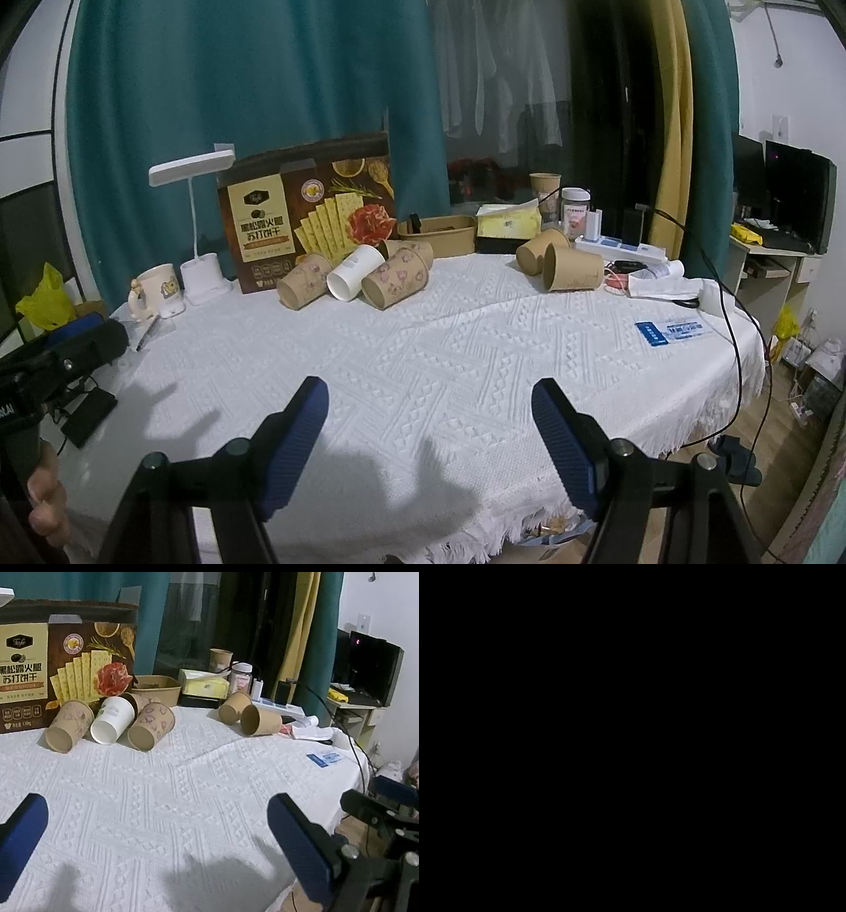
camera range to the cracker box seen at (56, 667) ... 42 centimeters
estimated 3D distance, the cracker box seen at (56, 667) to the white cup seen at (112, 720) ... 15 centimeters
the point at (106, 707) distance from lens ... 47 centimeters
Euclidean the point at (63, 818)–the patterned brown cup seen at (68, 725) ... 17 centimeters
